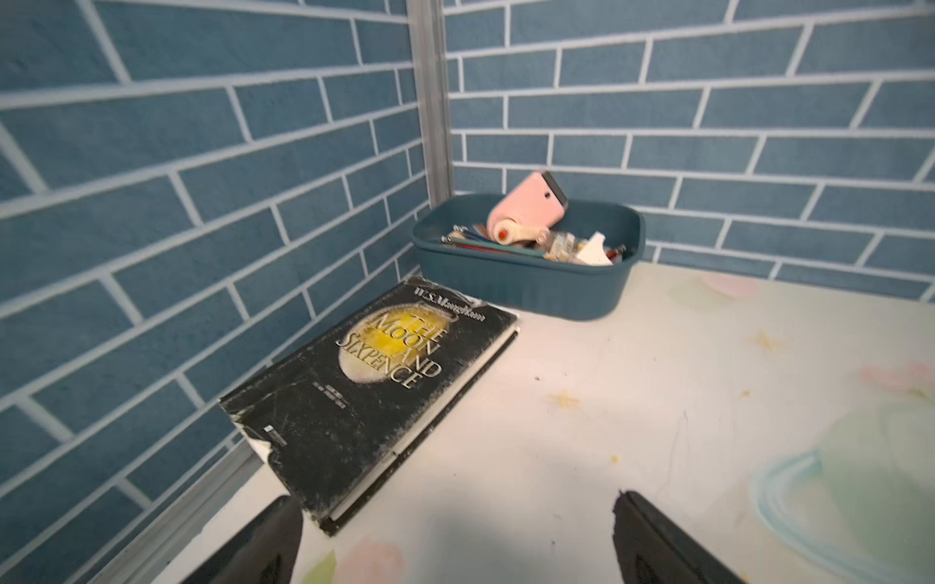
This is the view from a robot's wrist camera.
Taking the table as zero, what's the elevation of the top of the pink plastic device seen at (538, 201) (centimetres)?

Measured up from the table, the highest point of the pink plastic device seen at (538, 201) is at 10.1 centimeters.

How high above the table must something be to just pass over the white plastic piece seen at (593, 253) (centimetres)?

Measured up from the table, the highest point of the white plastic piece seen at (593, 253) is at 6.4 centimeters.

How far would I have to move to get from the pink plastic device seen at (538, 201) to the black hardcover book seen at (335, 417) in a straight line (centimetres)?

A straight line from the pink plastic device seen at (538, 201) to the black hardcover book seen at (335, 417) would be 29.7 centimeters long.

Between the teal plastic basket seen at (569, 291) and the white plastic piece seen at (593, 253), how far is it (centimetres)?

The direct distance between the white plastic piece seen at (593, 253) and the teal plastic basket seen at (569, 291) works out to 4.1 centimeters.

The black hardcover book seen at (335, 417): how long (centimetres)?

At its longest, the black hardcover book seen at (335, 417) measures roughly 21.6 centimeters.

